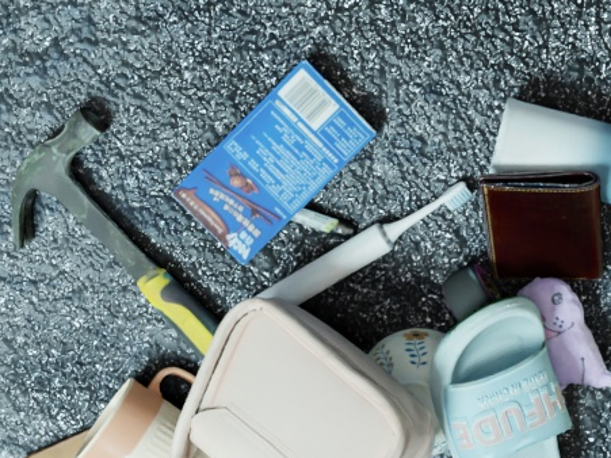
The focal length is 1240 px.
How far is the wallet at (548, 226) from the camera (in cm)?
101.1
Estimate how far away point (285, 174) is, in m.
1.014
